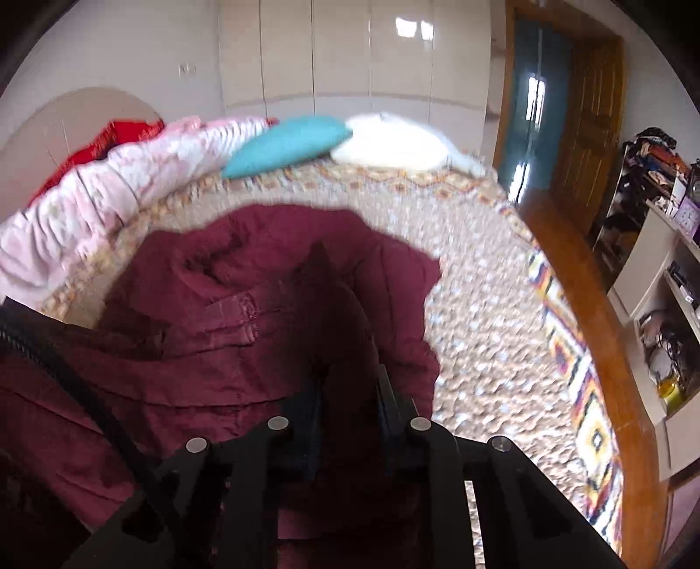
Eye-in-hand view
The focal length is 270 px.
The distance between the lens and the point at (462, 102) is one hundred forty centimetres.
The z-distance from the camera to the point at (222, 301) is twenty-six centimetres.
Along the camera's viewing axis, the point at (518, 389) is twenty-four centimetres out.
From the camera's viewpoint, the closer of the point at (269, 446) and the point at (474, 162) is the point at (269, 446).
